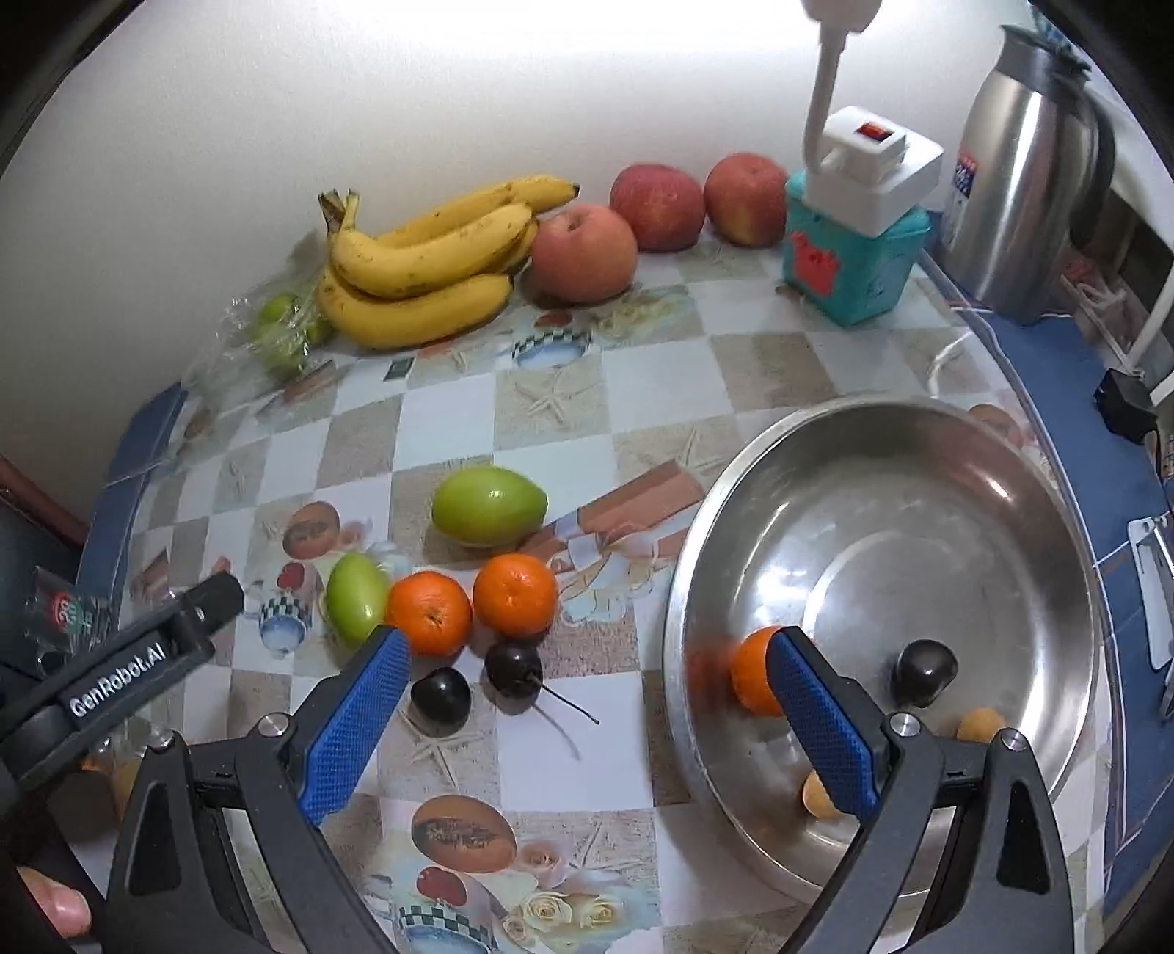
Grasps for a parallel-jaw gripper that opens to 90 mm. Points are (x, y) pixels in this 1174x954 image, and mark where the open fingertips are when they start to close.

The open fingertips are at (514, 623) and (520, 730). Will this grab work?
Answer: No

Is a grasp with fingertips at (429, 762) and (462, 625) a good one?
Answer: Yes

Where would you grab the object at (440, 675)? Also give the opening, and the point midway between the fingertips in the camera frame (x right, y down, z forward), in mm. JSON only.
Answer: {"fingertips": [[448, 748], [455, 646]], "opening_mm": 49, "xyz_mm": [-61, 88, 186]}

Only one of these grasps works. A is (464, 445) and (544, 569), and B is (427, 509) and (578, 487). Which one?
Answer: B

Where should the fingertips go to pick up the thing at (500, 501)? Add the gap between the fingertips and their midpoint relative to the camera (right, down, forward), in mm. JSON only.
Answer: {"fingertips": [[428, 520], [577, 512]], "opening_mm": 80, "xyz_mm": [-43, 6, 219]}

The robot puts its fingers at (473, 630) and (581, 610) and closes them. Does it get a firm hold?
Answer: Yes

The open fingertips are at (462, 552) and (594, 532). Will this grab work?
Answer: No

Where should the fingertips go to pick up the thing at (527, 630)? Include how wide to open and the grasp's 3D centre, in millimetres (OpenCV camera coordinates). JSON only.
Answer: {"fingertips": [[462, 617], [589, 623]], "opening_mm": 60, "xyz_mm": [-28, 52, 194]}

